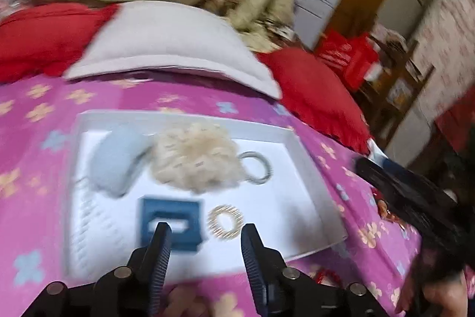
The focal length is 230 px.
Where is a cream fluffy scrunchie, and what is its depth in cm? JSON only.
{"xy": [196, 158], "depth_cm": 25.8}
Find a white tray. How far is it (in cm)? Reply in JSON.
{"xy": [293, 213], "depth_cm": 30.8}
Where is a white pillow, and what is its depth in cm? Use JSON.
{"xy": [148, 34], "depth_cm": 35.6}
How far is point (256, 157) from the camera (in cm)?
35.2
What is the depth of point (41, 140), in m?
0.250
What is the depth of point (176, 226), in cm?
22.8
